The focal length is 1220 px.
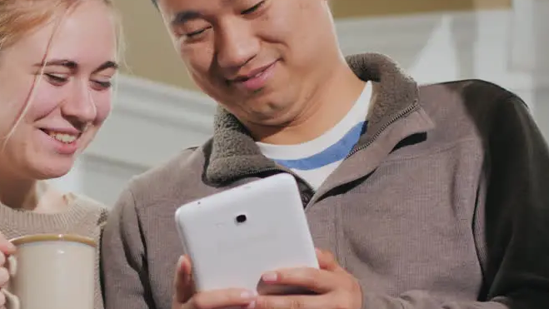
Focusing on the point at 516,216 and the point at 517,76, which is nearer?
the point at 516,216

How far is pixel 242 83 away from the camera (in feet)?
5.65

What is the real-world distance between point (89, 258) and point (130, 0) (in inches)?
52.1

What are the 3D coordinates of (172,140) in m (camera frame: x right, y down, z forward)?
(-0.22, -0.03, 2.67)

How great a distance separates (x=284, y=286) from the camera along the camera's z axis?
4.52ft

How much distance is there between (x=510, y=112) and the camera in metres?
1.71

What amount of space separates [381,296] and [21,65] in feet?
2.07

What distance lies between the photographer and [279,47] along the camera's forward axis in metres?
1.72

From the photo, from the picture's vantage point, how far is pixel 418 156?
170cm

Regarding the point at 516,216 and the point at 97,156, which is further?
the point at 97,156

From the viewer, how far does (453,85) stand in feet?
5.97

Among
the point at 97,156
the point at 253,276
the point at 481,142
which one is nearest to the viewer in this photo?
the point at 253,276

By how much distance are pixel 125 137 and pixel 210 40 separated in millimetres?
957

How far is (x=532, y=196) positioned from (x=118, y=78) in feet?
4.18

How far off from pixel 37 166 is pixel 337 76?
459 mm

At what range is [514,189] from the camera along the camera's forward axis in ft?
5.31

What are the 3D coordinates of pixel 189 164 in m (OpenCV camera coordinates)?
(-0.13, 0.01, 1.83)

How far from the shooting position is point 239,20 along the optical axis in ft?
5.61

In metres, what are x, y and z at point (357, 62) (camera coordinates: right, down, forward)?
(0.13, -0.14, 1.88)

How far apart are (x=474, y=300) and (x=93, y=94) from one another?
606 mm

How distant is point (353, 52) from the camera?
2.81m

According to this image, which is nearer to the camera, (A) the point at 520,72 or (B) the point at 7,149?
(B) the point at 7,149

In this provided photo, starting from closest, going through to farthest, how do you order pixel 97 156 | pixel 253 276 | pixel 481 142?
pixel 253 276
pixel 481 142
pixel 97 156
